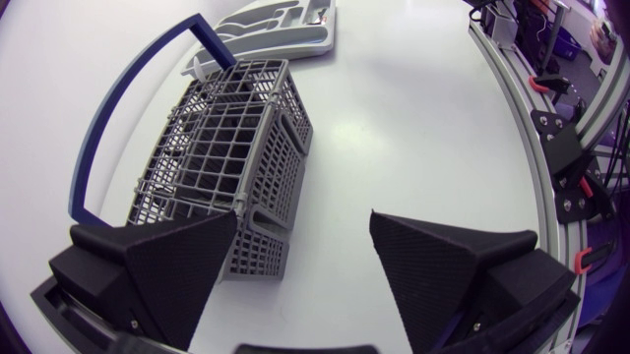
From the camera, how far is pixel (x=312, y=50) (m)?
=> 0.371
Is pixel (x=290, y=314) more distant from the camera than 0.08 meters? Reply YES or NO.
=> YES
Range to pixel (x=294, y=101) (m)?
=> 0.239
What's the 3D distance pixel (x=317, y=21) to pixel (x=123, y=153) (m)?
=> 0.627
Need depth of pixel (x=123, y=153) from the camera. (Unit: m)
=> 0.470
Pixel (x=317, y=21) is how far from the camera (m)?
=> 0.472
